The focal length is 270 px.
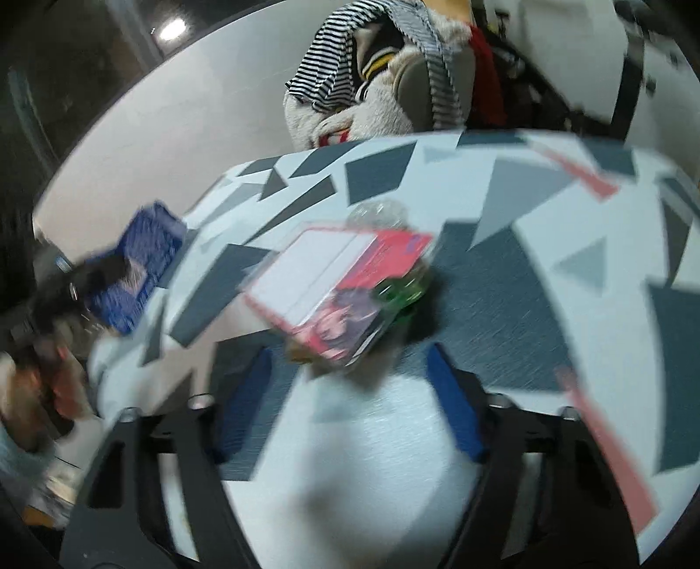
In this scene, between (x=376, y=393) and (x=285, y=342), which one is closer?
(x=376, y=393)

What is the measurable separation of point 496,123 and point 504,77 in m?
0.206

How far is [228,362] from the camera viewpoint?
0.204 meters

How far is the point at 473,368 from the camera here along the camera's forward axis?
0.136 meters

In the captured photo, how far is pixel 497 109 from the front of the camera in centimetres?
57.6

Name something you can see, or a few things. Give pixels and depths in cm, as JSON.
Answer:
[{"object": "red packet", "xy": [337, 289], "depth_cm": 17.1}]

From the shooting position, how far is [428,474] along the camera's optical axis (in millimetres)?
107

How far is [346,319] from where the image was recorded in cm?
14.6

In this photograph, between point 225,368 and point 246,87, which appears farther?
point 246,87

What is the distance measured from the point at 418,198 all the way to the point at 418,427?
0.683ft

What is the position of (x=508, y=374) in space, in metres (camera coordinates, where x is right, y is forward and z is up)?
(0.088, 0.125, -0.052)

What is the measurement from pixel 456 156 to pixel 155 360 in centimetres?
43.4

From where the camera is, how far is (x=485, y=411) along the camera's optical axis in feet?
0.228

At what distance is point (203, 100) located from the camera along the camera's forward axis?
2.379ft

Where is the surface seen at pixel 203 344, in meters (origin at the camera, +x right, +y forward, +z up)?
(-0.144, 0.230, -0.063)

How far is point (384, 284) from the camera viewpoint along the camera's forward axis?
0.501 feet

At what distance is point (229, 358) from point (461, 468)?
0.192 m

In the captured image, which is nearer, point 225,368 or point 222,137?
point 225,368
